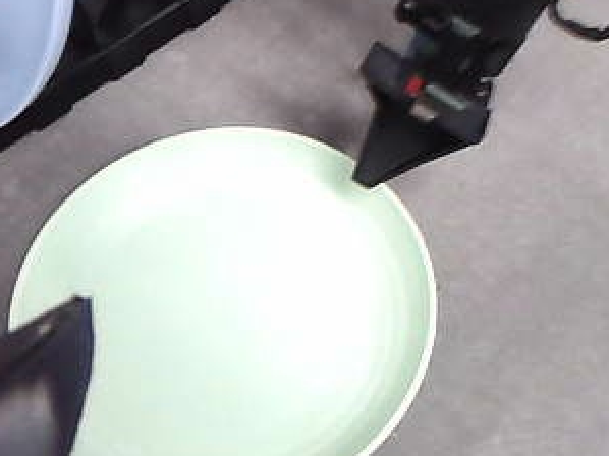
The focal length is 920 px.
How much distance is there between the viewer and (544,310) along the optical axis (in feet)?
1.563

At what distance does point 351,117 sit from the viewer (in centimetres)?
53.8

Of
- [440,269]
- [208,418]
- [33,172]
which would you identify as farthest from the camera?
[33,172]

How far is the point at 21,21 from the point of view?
0.472 metres

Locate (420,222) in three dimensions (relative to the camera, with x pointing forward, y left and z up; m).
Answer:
(0.503, -0.063, 0.003)

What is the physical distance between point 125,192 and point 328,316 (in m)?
0.125

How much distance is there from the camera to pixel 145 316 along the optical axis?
472mm

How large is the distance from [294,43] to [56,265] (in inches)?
7.80

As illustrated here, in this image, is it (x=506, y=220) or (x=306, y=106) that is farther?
(x=306, y=106)

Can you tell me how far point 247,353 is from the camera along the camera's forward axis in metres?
0.462

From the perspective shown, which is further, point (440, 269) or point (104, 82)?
point (104, 82)

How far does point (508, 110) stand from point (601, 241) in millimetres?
97

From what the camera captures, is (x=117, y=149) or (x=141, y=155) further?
(x=117, y=149)

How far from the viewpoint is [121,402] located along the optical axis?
450mm

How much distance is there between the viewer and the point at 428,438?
1.463 feet

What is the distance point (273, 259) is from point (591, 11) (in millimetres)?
270

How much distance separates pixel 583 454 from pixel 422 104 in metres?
0.182

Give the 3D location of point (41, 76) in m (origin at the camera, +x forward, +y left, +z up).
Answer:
(0.446, 0.124, 0.072)

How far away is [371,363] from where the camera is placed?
1.485 ft

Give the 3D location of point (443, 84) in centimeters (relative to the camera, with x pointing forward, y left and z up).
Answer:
(42.9, -6.5, 6.8)

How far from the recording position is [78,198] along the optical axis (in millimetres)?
482

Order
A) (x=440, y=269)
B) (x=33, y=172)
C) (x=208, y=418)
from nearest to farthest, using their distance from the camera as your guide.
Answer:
(x=208, y=418) < (x=440, y=269) < (x=33, y=172)
